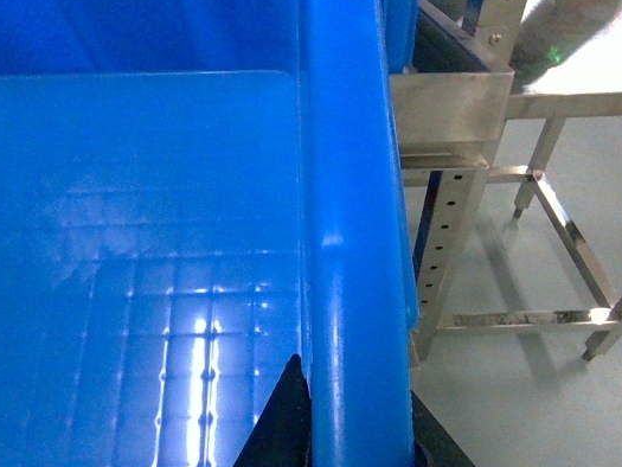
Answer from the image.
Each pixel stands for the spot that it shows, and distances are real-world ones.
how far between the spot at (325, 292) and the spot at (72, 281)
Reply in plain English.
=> My estimate is 0.204 m.
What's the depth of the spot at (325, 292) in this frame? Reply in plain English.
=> 0.079 m from the camera.
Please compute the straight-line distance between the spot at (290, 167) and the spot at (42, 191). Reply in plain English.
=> About 0.142 m apart.
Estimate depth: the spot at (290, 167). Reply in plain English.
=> Maybe 0.275 m.
